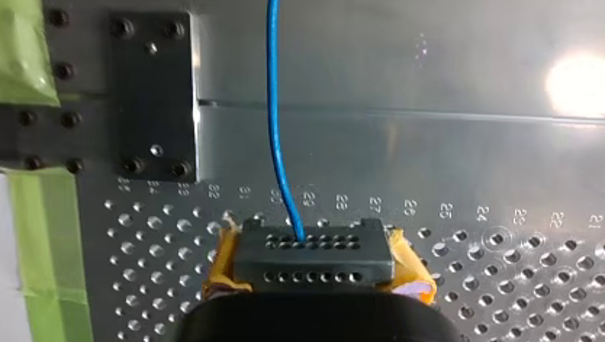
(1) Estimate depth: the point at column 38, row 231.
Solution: The point at column 38, row 231 sits about 301 millimeters away.
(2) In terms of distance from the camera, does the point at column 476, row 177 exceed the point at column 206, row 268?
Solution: No
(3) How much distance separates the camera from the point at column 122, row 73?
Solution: 260 millimeters from the camera.
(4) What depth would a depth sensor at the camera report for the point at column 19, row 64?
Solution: Roughly 268 millimeters.
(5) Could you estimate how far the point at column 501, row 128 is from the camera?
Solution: The point at column 501, row 128 sits about 236 millimeters away.
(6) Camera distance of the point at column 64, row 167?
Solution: Estimated at 284 millimeters.
